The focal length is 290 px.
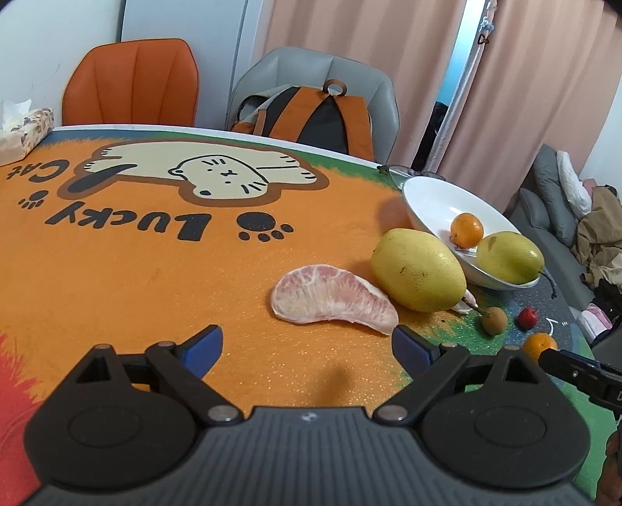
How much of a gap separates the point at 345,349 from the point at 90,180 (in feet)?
1.101

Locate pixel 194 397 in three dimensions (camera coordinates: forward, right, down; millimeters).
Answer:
(64, -29, 35)

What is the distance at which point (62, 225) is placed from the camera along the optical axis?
0.204m

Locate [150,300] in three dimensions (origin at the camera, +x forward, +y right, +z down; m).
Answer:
(0.181, -0.111, 0.029)

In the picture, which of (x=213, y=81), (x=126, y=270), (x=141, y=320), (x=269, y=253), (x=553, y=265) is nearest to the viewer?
(x=141, y=320)

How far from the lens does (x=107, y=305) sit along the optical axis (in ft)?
0.547

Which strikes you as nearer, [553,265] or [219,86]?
[219,86]

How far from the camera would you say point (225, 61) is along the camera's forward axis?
0.803 metres

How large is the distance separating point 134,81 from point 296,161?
0.784m

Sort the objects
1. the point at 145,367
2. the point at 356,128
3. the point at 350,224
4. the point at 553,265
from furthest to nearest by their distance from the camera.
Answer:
the point at 553,265 → the point at 356,128 → the point at 350,224 → the point at 145,367

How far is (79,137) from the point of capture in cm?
34.6

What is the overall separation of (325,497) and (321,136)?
692 millimetres

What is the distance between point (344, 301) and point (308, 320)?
3.0 cm

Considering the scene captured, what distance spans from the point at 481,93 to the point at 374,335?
1654mm

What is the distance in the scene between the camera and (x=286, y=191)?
12.82 inches

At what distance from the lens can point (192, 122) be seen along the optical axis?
0.818m

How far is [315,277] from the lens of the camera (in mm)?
206

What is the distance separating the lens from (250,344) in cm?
17.8

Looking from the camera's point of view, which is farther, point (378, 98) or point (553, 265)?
point (553, 265)

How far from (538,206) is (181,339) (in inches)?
83.99

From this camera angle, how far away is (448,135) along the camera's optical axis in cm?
138.4

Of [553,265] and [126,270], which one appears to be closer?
[126,270]

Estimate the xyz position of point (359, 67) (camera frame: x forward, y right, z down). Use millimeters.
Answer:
(706, 151, -562)
